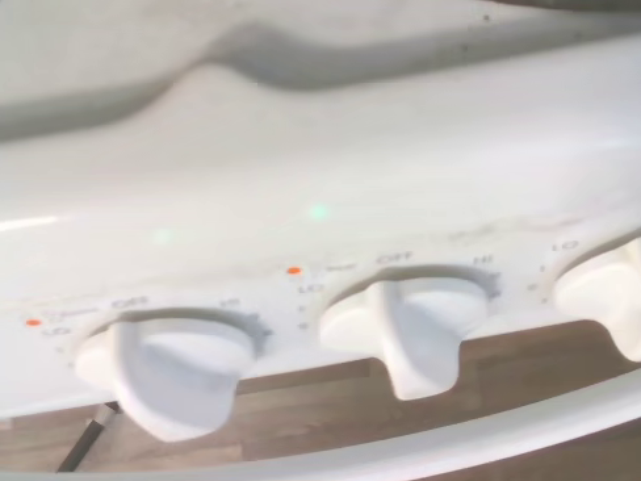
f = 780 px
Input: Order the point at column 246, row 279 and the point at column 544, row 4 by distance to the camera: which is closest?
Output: point at column 544, row 4
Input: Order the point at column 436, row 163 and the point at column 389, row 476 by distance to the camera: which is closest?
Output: point at column 436, row 163
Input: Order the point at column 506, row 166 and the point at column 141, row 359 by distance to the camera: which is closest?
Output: point at column 506, row 166
